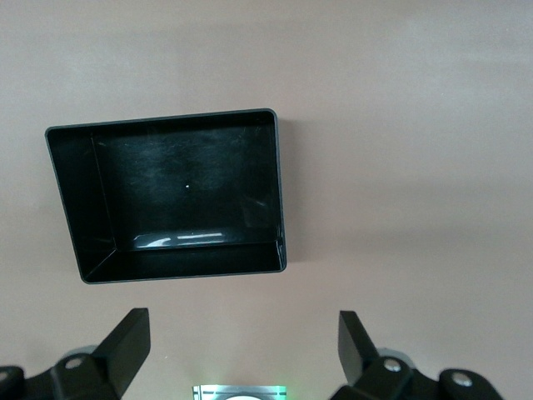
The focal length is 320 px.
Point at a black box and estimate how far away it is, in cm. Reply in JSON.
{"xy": [84, 207], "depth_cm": 49.9}
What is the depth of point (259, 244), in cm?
56.5
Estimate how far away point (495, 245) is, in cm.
57.7
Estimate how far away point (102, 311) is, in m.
0.623
